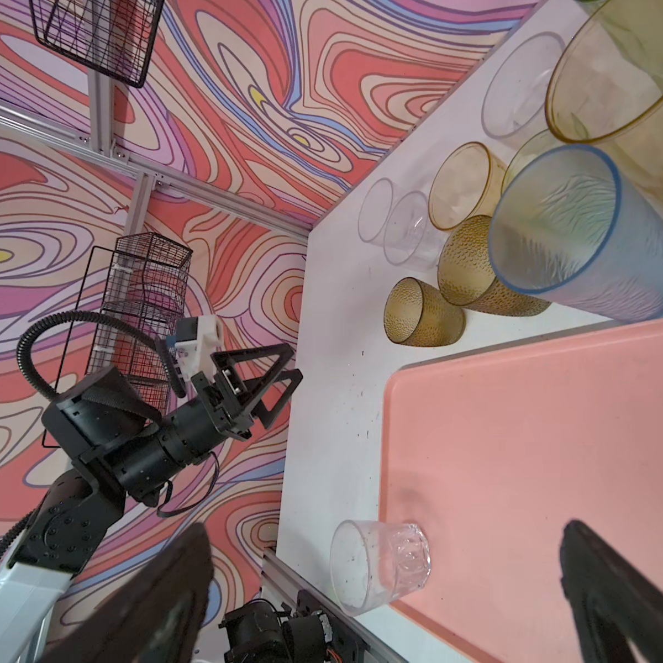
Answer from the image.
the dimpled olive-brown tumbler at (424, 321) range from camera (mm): 401
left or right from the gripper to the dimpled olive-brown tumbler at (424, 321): right
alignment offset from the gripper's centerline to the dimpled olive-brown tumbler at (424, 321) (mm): right 42 / down 82
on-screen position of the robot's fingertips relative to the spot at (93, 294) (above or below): below
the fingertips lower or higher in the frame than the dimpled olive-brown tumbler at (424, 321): lower
